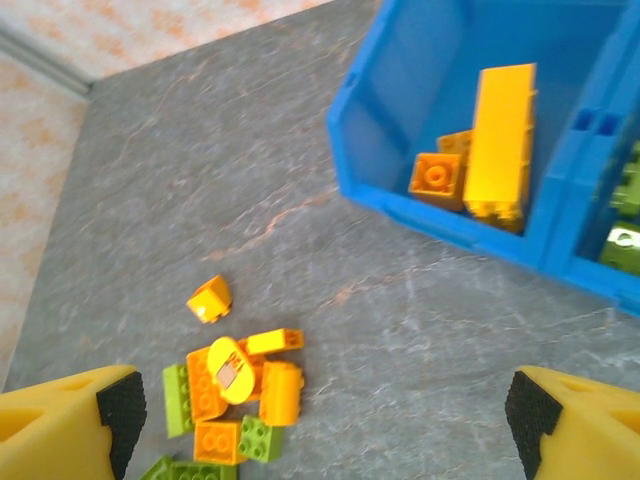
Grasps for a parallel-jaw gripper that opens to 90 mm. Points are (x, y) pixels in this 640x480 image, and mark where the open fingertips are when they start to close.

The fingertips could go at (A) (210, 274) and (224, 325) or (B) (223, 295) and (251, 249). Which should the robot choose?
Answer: A

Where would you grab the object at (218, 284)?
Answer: [[208, 333], [223, 266]]

